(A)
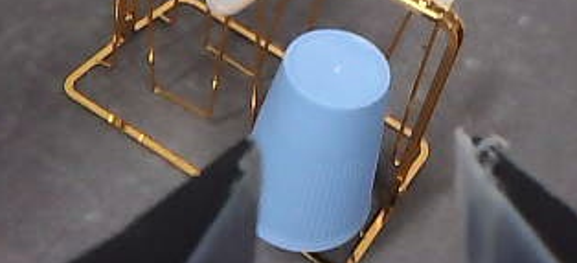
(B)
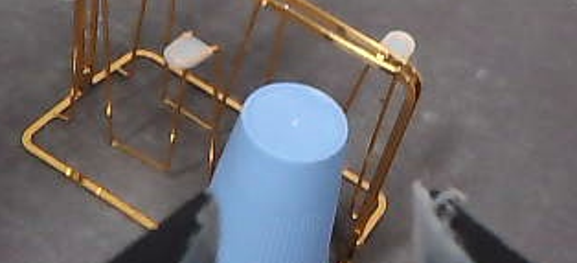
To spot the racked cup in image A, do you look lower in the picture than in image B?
No.
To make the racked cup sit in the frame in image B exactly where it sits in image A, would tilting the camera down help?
Yes.
